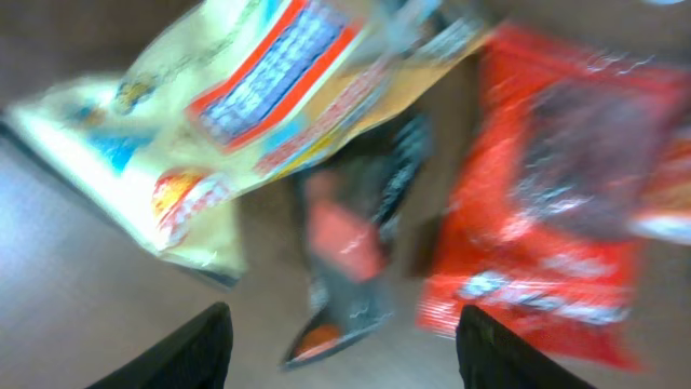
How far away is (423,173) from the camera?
206 mm

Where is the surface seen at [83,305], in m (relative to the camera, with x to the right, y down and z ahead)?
(-0.153, 0.066, 0.205)

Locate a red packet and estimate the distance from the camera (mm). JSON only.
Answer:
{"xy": [551, 217], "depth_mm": 173}

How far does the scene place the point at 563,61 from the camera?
17.7 centimetres

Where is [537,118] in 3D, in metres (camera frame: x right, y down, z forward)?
(0.097, -0.037, 0.173)

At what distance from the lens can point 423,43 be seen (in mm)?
173

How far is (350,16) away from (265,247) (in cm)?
13.1

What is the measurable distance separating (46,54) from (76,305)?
14.8cm

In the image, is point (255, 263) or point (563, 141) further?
point (255, 263)

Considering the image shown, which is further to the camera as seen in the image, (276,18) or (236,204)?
(236,204)

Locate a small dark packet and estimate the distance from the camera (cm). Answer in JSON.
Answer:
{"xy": [351, 259], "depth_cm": 20.4}

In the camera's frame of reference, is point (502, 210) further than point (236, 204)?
No

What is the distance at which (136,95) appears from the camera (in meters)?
0.166

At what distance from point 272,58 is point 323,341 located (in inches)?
6.20

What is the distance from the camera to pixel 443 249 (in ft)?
0.615

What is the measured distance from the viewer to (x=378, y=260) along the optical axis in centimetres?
20.5

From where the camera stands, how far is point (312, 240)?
20.5 cm

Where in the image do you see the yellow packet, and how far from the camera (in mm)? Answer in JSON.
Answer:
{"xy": [249, 108], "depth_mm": 162}

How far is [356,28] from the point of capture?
0.160 meters

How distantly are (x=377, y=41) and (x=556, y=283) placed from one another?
0.487 feet
